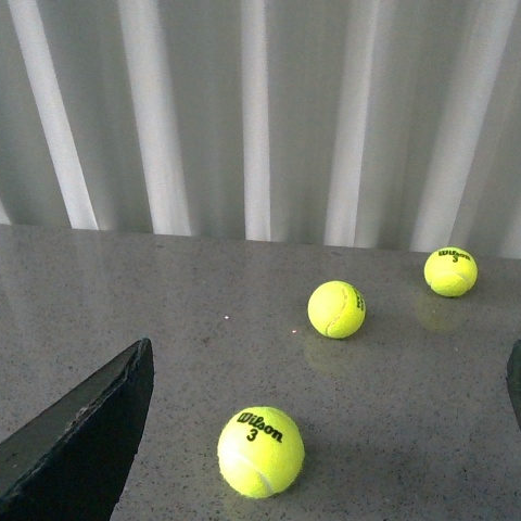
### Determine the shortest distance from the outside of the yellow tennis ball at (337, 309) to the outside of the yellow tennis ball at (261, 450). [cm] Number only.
15.2

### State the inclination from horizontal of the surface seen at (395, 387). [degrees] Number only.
0

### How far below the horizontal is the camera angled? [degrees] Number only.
30

